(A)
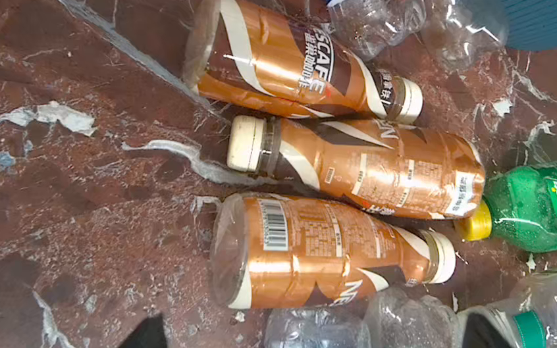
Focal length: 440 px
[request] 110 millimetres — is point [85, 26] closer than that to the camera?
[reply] No.
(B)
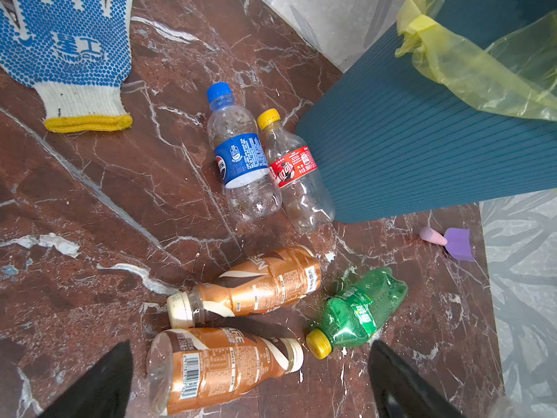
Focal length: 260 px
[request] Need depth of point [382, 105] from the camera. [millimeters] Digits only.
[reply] 285
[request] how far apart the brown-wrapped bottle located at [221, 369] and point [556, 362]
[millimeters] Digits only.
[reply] 804
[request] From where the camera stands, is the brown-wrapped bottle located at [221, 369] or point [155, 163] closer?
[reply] brown-wrapped bottle located at [221, 369]
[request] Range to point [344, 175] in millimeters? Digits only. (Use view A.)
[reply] 276
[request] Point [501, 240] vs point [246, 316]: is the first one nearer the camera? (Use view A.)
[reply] No.
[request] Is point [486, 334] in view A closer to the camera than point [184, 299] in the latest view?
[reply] Yes.
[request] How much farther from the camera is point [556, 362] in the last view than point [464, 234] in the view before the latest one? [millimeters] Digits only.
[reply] 303
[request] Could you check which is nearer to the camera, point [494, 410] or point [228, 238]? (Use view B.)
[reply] point [228, 238]
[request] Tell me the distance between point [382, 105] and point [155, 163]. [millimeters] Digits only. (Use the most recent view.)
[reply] 252
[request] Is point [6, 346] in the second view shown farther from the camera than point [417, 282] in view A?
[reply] No.
